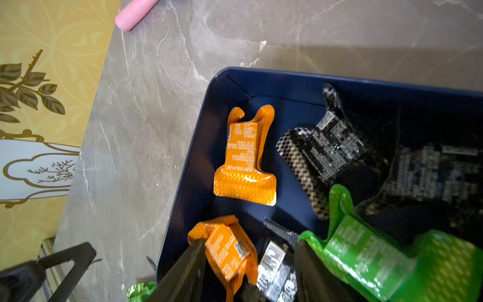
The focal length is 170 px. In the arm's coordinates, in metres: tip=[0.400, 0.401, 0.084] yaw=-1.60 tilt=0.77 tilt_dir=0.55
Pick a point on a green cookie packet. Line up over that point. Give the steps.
Green cookie packet: at (435, 272)
Going straight down, the gripper lands at: (279, 225)
Error right in the picture ≈ 0.091 m
Error up in the picture ≈ -0.011 m
Picture right, in the arm's axes = (cos(yaw), sin(yaw)) = (cos(-1.60), sin(-1.60)) = (-0.029, -1.000)
Picture up, in the arm's axes = (-sin(yaw), cos(yaw)) = (1.000, -0.029)
Move = error right × picture right + error up × picture up = 0.091 × (-0.029, -1.000) + (-0.011) × (1.000, -0.029) = (-0.014, -0.091) m
New position = tip + move = (0.400, 0.401) + (-0.014, -0.091) = (0.386, 0.310) m
Length of the move = √((-0.014)² + (-0.091)²) = 0.092 m
Lined up to begin with (within 0.02 m)? 0.092 ≥ 0.02, so no
